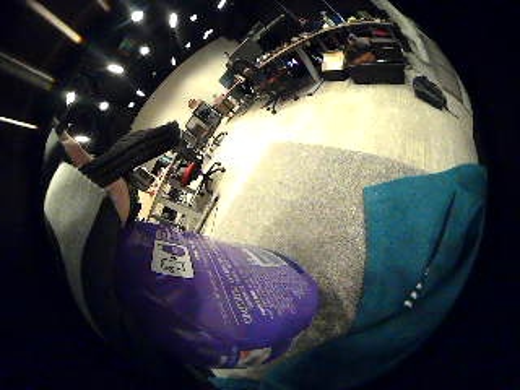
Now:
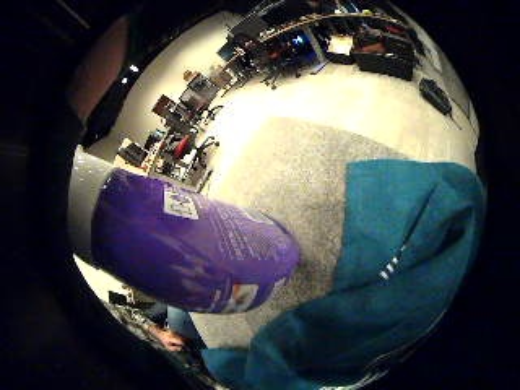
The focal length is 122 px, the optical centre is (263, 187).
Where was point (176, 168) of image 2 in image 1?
[183, 194]
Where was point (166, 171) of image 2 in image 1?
[174, 197]
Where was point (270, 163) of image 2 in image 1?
[278, 192]
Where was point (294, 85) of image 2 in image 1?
[294, 108]
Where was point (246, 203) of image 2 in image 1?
[255, 239]
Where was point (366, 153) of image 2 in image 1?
[381, 174]
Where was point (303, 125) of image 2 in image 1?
[309, 150]
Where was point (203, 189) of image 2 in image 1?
[209, 217]
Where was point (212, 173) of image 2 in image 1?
[218, 199]
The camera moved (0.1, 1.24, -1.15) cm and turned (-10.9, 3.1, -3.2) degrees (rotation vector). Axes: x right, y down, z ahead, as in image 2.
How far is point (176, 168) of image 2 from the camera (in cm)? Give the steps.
Same point in image 1: (183, 194)
Lens distortion: too large to triangulate
Depth by eye ≈ 266.0 cm
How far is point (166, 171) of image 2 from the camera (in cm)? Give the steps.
Same point in image 1: (174, 197)
Lens distortion: too large to triangulate
Depth by eye ≈ 262.4 cm
